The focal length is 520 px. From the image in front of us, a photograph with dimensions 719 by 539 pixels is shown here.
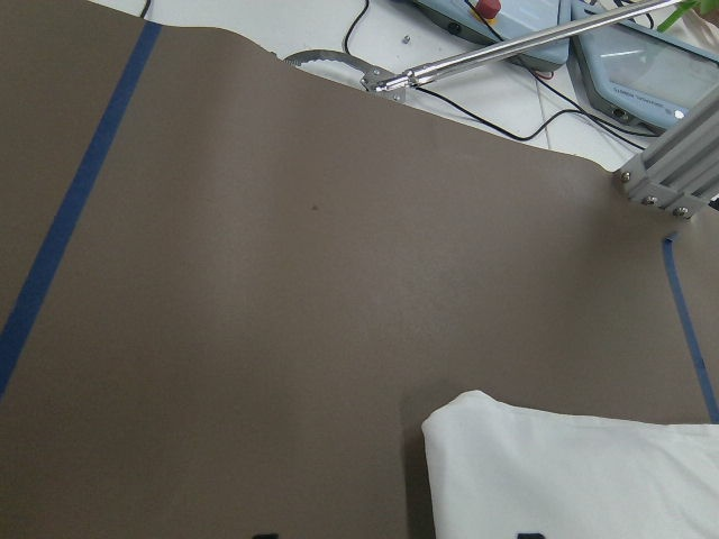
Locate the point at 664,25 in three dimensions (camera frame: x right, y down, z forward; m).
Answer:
(0.514, -0.418, 0.877)

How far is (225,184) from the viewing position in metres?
0.294

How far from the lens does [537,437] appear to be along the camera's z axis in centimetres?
28.1

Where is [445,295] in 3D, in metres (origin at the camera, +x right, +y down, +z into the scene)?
(0.050, 0.014, 0.309)

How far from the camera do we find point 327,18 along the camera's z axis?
58.7cm

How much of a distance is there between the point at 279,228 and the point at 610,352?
0.222m

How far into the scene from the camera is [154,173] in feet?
0.923

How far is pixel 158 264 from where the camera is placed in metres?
0.257

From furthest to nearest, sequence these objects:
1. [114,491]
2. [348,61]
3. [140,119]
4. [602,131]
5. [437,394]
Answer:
[602,131], [348,61], [140,119], [437,394], [114,491]

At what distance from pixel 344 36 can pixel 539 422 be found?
0.469m

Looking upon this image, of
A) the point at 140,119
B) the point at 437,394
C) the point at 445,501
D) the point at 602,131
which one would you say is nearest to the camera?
the point at 445,501

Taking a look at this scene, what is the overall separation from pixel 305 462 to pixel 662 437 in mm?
220

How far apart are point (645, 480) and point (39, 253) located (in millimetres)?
336

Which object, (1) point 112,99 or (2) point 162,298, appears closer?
(2) point 162,298

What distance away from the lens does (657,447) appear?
12.05 inches

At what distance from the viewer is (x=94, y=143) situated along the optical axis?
27.8 centimetres

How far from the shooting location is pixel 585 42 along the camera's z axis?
0.715m

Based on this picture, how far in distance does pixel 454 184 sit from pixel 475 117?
10.39 inches

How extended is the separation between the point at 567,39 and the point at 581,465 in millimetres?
586

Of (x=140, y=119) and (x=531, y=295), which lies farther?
(x=531, y=295)

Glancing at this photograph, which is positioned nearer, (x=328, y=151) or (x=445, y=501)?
(x=445, y=501)

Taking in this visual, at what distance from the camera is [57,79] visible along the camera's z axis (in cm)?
29.1

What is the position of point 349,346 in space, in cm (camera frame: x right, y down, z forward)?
(-0.5, 3.8, 27.0)
